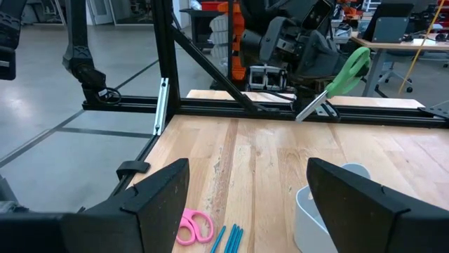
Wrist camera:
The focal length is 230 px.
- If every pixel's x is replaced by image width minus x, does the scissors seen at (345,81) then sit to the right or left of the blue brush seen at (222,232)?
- left
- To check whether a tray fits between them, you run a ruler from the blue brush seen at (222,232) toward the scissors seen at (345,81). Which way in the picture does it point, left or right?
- right
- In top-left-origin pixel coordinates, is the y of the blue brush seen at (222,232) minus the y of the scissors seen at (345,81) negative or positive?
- positive
